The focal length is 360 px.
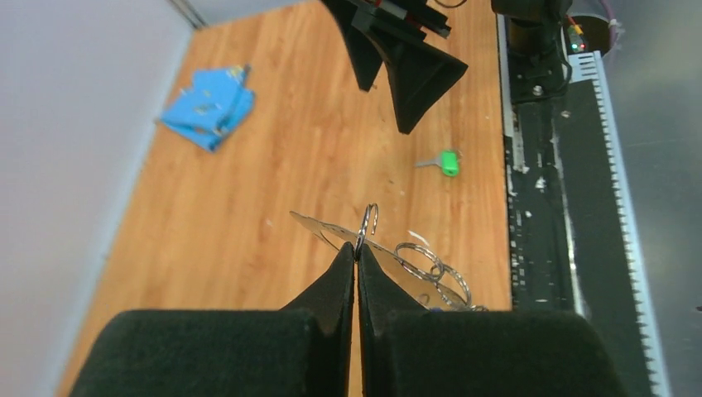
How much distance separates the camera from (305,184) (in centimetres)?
58.2

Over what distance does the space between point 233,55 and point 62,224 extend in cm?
47.4

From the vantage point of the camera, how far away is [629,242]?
39.0 cm

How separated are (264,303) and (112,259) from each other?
366mm

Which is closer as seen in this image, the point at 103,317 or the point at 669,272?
the point at 669,272

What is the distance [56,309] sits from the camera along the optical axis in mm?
615

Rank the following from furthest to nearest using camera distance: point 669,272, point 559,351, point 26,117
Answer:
point 26,117 → point 669,272 → point 559,351

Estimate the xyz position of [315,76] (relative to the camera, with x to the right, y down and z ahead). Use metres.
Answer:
(-0.078, -0.237, 0.674)

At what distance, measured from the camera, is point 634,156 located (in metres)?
0.424

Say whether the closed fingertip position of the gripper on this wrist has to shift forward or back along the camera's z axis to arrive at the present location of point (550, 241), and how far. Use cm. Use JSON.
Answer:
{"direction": "forward", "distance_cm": 27.0}

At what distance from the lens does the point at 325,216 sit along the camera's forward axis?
1.783 ft

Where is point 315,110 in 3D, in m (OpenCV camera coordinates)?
(-0.074, -0.164, 0.639)

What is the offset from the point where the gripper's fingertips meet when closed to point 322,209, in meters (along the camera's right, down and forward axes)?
(-0.053, -0.007, 0.400)

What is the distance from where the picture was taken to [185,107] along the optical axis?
29.15 inches

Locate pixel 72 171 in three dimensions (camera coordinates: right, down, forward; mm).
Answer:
(-524, -56, 649)

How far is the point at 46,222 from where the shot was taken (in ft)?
1.999

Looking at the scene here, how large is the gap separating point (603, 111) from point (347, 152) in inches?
14.09

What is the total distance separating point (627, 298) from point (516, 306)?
4.26 inches

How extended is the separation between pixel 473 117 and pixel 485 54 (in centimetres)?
11.8

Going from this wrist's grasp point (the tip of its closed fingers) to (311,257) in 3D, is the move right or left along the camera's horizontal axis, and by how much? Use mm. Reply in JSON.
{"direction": "left", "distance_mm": 66}

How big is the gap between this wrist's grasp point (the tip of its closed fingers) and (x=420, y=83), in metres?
0.193

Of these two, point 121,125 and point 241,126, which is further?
point 121,125

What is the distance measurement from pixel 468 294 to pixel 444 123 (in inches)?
10.00

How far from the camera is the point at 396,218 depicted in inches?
19.76

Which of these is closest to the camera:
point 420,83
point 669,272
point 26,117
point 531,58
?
point 420,83

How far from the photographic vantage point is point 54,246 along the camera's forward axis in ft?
2.021

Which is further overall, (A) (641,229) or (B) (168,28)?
(B) (168,28)
